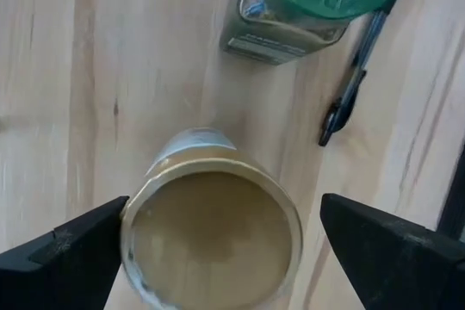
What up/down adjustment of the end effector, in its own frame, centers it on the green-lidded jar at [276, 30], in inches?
2.5in up
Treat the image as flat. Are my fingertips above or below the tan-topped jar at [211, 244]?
above
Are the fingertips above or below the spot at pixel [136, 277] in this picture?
above
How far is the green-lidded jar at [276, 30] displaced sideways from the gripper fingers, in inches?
0.8in right
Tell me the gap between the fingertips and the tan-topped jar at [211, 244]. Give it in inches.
0.8in
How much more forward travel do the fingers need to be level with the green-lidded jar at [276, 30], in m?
0.019m
